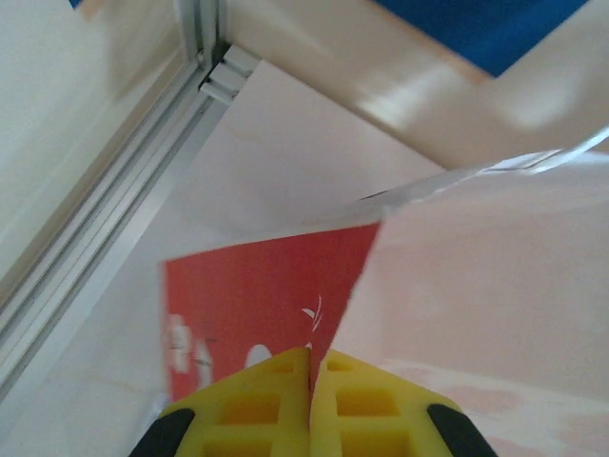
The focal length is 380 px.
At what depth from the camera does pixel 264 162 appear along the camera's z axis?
1.277 ft

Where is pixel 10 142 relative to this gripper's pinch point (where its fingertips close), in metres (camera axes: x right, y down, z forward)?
(-0.205, -0.094, 0.163)

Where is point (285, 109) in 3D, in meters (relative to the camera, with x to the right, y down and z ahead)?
(-0.021, -0.129, 0.407)

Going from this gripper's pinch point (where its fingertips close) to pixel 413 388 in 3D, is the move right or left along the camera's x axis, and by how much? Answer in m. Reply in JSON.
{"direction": "right", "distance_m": 0.019}

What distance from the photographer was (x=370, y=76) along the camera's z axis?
0.38 m

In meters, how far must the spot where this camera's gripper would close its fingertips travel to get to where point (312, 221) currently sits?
0.29

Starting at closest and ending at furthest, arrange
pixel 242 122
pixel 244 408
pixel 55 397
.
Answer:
pixel 244 408, pixel 55 397, pixel 242 122

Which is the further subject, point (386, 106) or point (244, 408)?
point (386, 106)

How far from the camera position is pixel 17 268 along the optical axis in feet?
1.12

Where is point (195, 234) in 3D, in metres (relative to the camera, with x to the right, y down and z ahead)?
(-0.105, 0.006, 0.361)

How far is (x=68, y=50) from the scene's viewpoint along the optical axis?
10.22 inches

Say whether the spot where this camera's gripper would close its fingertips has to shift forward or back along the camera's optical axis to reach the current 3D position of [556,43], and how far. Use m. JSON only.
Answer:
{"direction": "forward", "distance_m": 0.169}

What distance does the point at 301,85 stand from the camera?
1.366 feet

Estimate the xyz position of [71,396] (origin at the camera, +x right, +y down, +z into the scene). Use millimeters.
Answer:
(-197, 142, 313)

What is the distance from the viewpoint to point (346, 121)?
0.42 meters

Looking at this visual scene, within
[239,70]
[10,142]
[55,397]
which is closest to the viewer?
[10,142]

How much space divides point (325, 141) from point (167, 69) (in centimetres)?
18.8

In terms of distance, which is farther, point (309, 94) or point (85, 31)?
point (309, 94)

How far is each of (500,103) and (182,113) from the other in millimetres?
315

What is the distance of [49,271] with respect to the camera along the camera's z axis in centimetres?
34.2

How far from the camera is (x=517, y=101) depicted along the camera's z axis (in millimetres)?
319

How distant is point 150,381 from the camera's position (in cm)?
32.7

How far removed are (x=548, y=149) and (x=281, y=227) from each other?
0.27 meters

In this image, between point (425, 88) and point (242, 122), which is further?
point (242, 122)

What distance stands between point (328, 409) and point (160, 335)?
31.2 centimetres

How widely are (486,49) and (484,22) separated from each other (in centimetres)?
2.3

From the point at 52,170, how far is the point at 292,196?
8.49 inches
